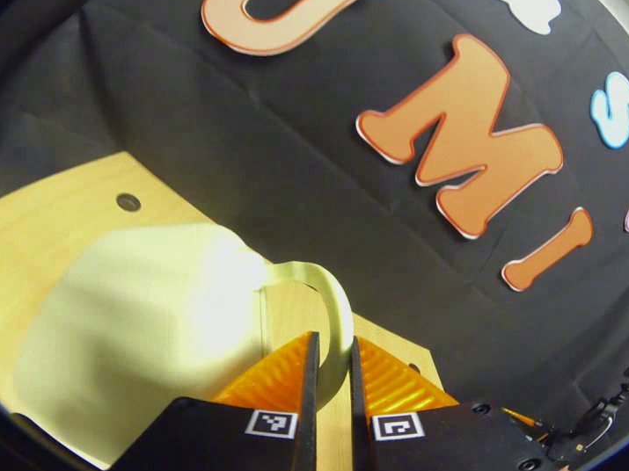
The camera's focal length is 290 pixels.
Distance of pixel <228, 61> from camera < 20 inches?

Yes.

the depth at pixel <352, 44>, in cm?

Approx. 32.2 centimeters.

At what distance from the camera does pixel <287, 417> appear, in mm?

Approx. 67 millimeters.

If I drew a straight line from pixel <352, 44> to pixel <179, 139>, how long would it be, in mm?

Approx. 361 millimeters.

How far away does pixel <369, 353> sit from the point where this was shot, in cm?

Approx. 11.9 centimeters.

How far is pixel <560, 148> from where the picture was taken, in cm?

Approx. 36.7 centimeters.

